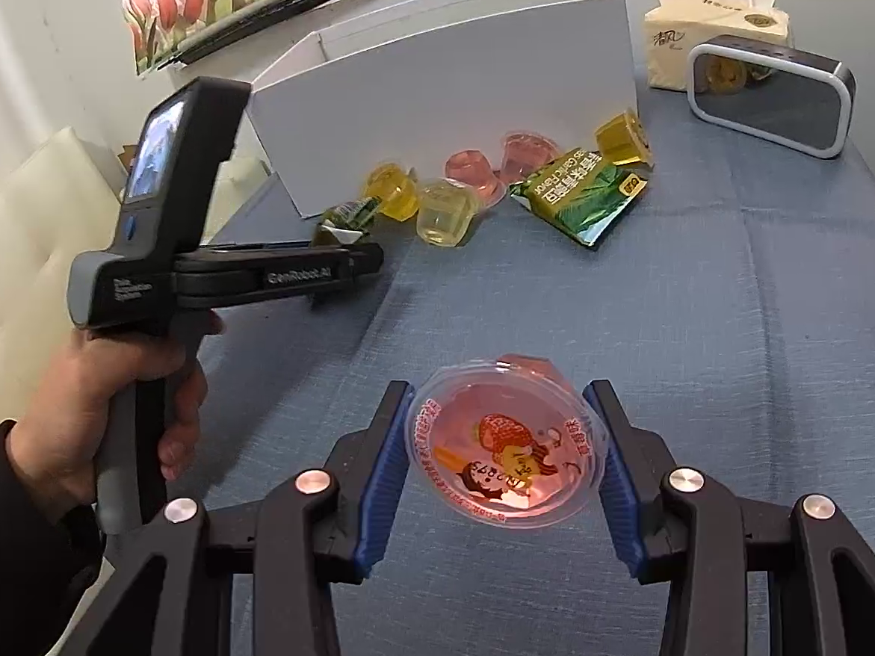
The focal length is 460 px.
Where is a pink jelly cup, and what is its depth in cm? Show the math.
Pixel: (468, 168)
Endpoints: (453, 155), (501, 196)
Span in pixels = √((501 - 453)² + (196 - 155)²) = 63 px
Real span ≈ 4.5 cm
Depth = focal length · real span / span in pixels = 460 · 4.5 / 63 = 32.9 cm
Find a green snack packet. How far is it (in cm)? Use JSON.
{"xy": [580, 192], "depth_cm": 27.8}
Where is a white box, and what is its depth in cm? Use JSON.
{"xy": [430, 77], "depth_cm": 29.2}
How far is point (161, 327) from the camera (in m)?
0.151
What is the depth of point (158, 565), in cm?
4.9
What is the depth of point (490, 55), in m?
0.284
